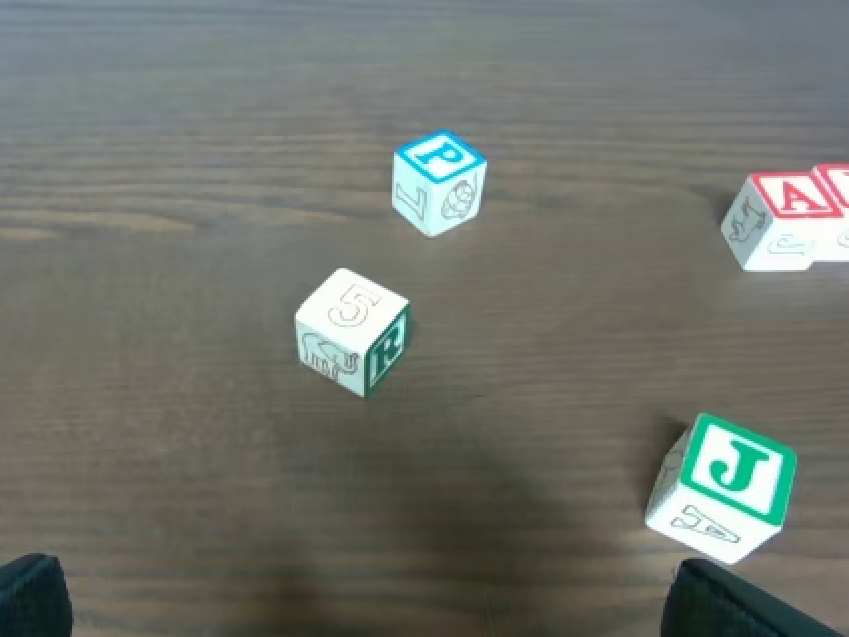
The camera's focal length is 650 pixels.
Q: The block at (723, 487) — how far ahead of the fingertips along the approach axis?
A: around 84 millimeters
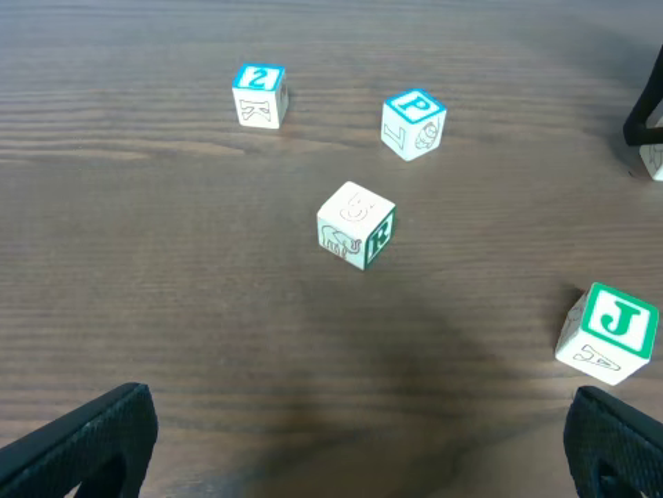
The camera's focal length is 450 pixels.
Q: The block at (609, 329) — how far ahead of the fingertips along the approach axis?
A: around 88 millimeters
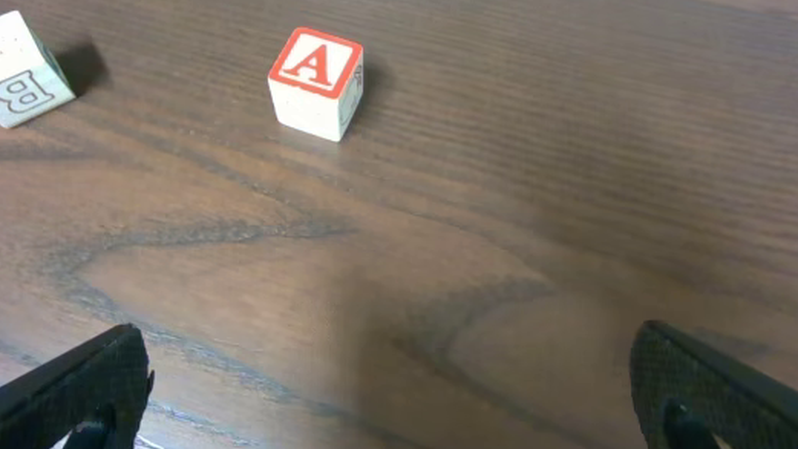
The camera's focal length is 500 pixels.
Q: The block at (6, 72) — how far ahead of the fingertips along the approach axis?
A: around 119 millimeters
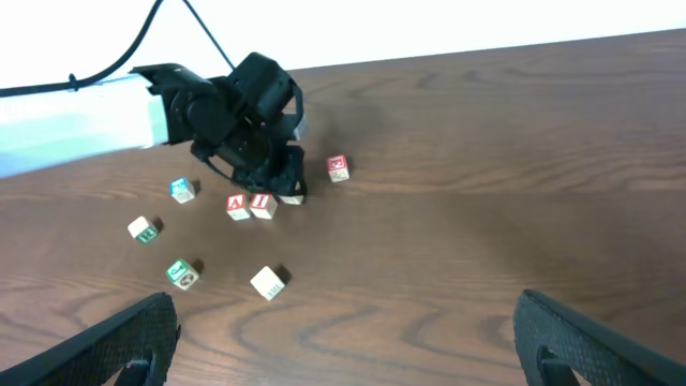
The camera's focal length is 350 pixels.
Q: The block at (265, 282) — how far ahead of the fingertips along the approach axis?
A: around 313 millimeters
